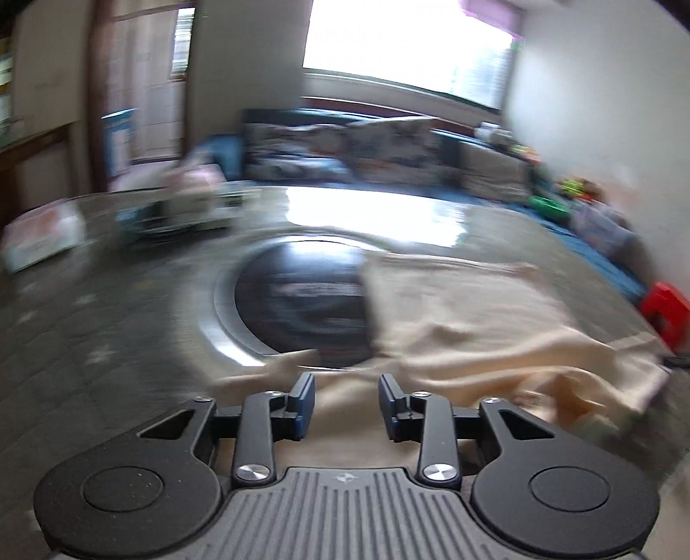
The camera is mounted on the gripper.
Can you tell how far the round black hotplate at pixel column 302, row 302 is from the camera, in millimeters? 338 mm
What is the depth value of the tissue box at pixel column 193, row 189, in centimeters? 42.5 cm
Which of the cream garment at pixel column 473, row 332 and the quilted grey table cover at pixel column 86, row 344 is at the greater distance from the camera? the cream garment
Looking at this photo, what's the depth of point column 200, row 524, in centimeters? 4.4 cm
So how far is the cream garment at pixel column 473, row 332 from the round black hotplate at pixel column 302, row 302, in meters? 0.187 m
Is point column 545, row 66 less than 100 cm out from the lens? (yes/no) no
